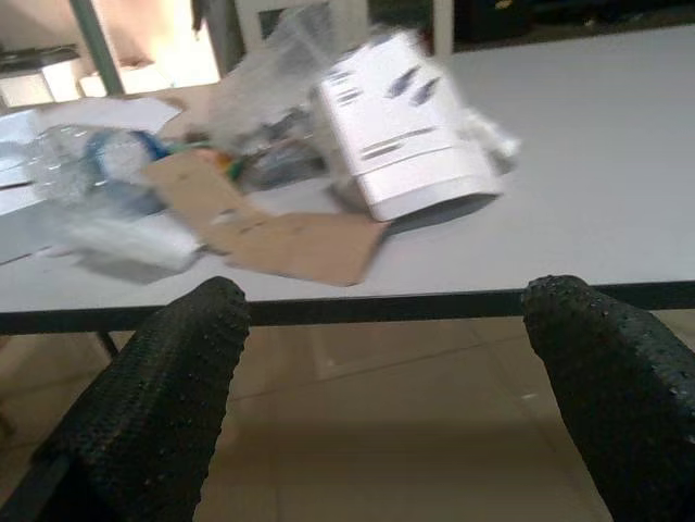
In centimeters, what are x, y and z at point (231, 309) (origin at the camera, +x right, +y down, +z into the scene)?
(-2.4, 1.0, 9.0)

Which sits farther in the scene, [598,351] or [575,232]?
[575,232]

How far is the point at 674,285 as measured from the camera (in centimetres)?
20.0

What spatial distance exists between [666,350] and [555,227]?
194mm

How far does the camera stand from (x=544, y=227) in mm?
246

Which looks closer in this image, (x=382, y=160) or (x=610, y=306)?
(x=610, y=306)

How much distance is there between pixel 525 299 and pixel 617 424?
0.035 meters

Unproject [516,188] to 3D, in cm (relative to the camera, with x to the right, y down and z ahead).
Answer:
(10.8, -4.7, 28.6)

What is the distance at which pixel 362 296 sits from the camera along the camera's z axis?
0.215 meters

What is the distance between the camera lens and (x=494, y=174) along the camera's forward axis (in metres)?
0.293

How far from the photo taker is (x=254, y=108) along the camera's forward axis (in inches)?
13.28

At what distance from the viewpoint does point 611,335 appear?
71 millimetres

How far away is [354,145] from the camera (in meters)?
0.261

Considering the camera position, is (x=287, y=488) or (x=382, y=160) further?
(x=287, y=488)

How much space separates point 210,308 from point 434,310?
0.488ft

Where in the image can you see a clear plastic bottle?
(97, 164)

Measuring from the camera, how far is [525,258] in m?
0.225

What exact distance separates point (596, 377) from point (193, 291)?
7.5 centimetres
